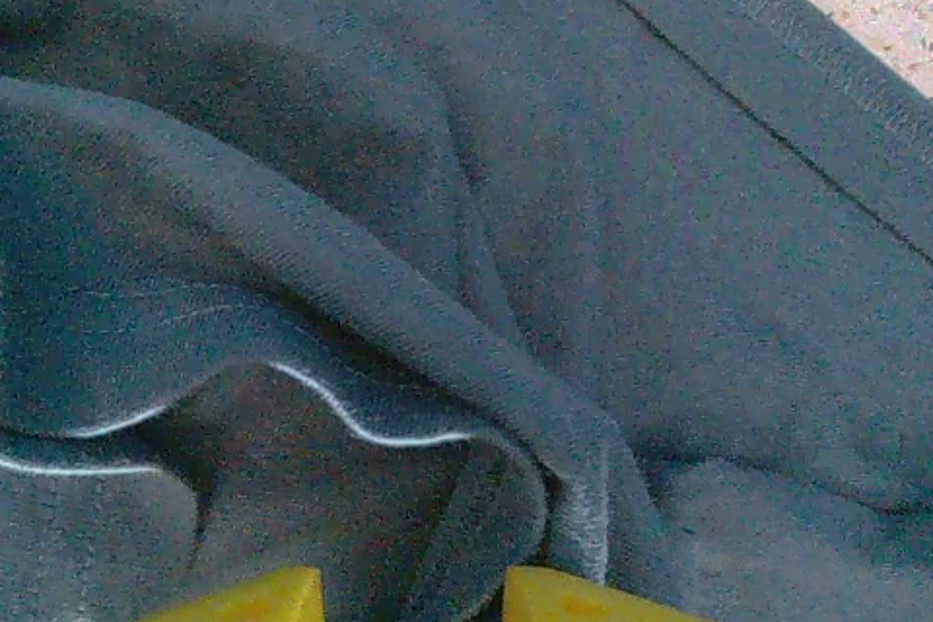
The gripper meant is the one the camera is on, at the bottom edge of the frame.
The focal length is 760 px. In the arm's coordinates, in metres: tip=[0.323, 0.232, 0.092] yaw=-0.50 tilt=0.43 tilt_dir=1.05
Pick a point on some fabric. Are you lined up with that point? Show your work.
Fabric: pixel (257, 212)
Spot straight below the gripper: (408, 507)
Error right in the image ≈ -0.024 m
Error up in the image ≈ 0.052 m
Image right, in the arm's axes = (cos(yaw), sin(yaw)) = (cos(-0.50), sin(-0.50)) = (0.878, -0.479)
Image up, in the arm's axes = (-sin(yaw), cos(yaw)) = (0.479, 0.878)
Move = error right · image right + error up · image up = -0.024 · (0.878, -0.479) + 0.052 · (0.479, 0.878) = (0.004, 0.057) m
Goal = tip + move = (0.323, 0.232) + (0.004, 0.057) = (0.327, 0.289) m
Distance to move = √(0.004² + 0.057²) = 0.057 m
Lined up (within 0.02 m)? 0.057 ≥ 0.02, so no
